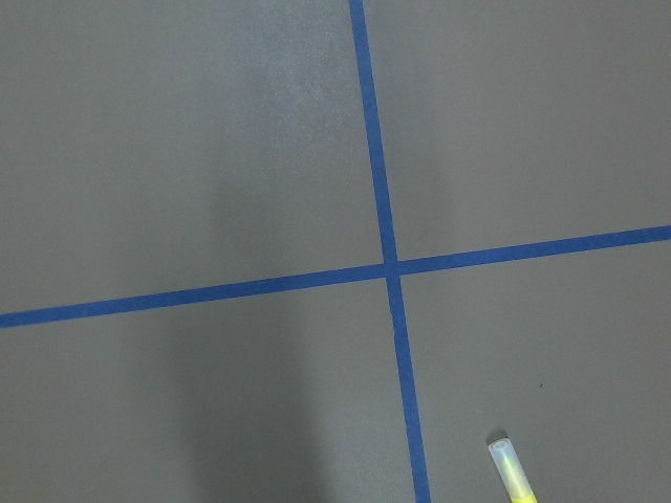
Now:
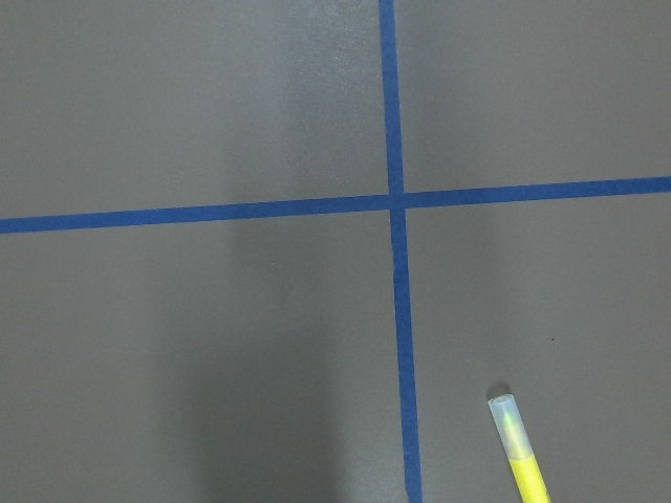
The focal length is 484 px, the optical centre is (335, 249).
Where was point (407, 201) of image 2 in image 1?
[401, 269]
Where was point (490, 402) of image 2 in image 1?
[490, 448]
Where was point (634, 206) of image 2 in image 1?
[606, 259]
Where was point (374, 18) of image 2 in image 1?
[358, 100]
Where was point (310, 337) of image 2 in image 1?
[323, 401]
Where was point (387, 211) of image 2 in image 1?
[383, 279]
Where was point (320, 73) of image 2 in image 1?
[311, 155]
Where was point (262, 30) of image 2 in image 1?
[254, 118]
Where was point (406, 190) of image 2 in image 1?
[399, 258]
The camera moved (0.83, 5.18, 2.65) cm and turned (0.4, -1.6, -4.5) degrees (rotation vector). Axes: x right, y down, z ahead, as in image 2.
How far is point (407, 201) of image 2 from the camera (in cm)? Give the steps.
In image 1: (401, 269)
Lens distortion: small
With the camera's turn undone = (401, 269) rotated by (-0.4, 1.6, 4.5) degrees = (413, 278)
Shift in y = 278 - 201 = 77 px
Pixels from centre = 278 - 249 = 29 px
Depth = (focal length × move down - pixels from centre × move ahead) / shift = (484 × 5.18 - 29 × 2.65) / 77 = (2507.12 - 76.85) / 77 = 2430.27 / 77 = 31.6 cm
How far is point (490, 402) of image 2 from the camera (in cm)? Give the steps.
In image 1: (490, 448)
Lens distortion: small
With the camera's turn undone = (490, 448) rotated by (-0.4, 1.6, 4.5) degrees = (489, 466)
Shift in y = 466 - 402 = 64 px
Pixels from centre = 466 - 249 = 217 px
Depth = (focal length × move down - pixels from centre × move ahead) / shift = (484 × 5.18 - 217 × 2.65) / 64 = (2507.12 - 575.05) / 64 = 1932.07 / 64 = 30.2 cm
